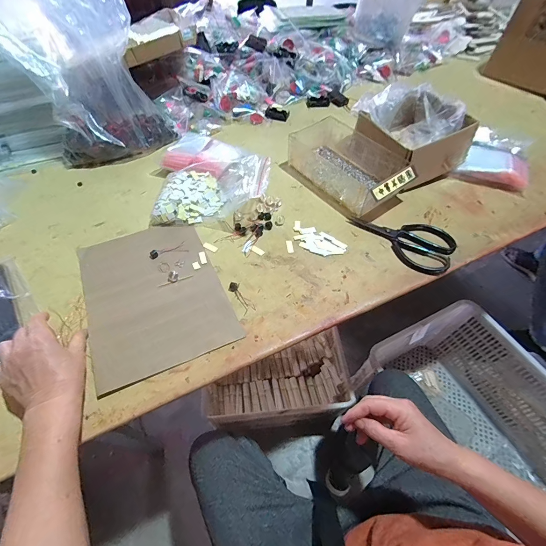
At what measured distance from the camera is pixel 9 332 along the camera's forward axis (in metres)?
0.409

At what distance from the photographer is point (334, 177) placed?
62.8cm

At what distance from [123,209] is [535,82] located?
3.793 ft

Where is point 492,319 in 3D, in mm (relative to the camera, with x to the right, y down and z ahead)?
(673, 147, 953)

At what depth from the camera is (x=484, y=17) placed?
114.9 cm

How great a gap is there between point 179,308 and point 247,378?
1.950 feet

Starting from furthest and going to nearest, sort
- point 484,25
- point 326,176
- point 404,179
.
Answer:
point 484,25, point 326,176, point 404,179

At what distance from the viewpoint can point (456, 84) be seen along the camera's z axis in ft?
3.420

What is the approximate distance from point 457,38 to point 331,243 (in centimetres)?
104.6

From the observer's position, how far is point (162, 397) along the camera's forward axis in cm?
37.9

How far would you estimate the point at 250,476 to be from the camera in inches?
20.93

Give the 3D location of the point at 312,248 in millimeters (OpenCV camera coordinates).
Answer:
(69, -43, 544)

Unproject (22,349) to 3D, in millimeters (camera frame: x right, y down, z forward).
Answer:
(-289, 89, 335)

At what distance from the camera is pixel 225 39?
90.7cm

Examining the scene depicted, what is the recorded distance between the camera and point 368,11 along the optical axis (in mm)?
984

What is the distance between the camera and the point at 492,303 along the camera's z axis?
1.372 meters

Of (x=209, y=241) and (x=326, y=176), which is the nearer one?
(x=209, y=241)

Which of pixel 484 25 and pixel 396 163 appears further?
pixel 484 25

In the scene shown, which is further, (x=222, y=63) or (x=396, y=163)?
(x=222, y=63)

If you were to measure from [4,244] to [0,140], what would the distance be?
11.47 inches

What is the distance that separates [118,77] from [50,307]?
497 millimetres

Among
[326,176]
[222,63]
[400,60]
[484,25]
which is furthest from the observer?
[484,25]

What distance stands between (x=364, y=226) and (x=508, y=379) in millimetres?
816
